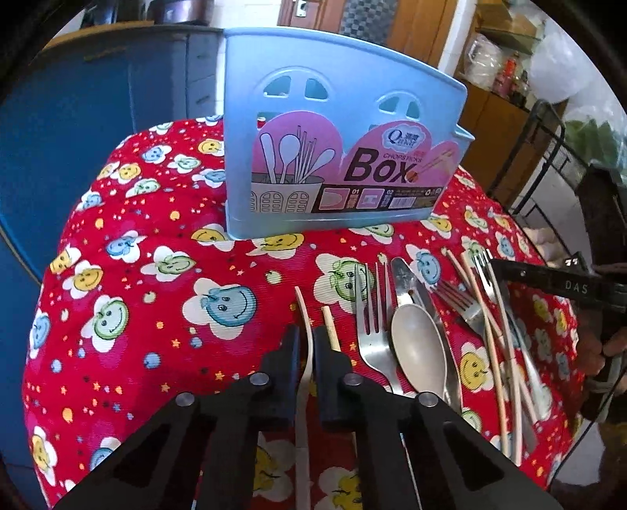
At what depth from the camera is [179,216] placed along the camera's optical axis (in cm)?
17.5

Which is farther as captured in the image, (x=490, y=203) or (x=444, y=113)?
(x=490, y=203)

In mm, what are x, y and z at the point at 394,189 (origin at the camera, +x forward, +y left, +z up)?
(162, -62, 58)

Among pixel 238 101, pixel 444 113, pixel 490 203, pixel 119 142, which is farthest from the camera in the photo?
pixel 119 142

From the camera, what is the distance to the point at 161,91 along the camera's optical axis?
0.513 meters

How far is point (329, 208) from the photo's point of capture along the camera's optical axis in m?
0.159

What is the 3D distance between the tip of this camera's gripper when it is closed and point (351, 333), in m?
0.024

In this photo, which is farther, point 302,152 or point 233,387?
point 302,152

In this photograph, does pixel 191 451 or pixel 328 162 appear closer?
pixel 191 451

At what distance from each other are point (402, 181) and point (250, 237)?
11.6 cm

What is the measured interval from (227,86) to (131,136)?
1.007 feet

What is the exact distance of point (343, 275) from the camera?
0.473 feet

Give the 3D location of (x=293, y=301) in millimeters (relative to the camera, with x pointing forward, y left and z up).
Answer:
(131, 8, -18)

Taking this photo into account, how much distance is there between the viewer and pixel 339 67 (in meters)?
0.084

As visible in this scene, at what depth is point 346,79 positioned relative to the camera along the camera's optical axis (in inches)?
3.56

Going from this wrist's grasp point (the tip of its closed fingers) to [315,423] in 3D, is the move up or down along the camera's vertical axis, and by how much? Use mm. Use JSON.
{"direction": "down", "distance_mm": 38}

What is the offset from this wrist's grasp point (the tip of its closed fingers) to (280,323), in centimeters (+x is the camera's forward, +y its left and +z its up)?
(-0.6, 1.5, 0.6)

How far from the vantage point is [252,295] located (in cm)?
12.6

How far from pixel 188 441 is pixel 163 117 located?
0.905 m

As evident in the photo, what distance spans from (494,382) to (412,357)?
0.078 metres

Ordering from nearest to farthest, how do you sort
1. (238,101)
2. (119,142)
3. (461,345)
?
(238,101), (461,345), (119,142)

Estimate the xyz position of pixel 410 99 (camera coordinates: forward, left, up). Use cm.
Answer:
(10.3, -5.7, 9.5)

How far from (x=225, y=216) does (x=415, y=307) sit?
155 mm

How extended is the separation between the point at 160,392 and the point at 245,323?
5.9 cm

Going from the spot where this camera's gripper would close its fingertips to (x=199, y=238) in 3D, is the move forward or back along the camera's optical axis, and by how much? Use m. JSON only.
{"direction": "forward", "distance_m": 0.034}

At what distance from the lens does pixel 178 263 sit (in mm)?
144

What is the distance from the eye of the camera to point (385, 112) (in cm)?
10.8
